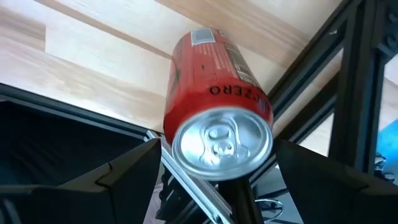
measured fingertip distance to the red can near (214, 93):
3.0 cm.
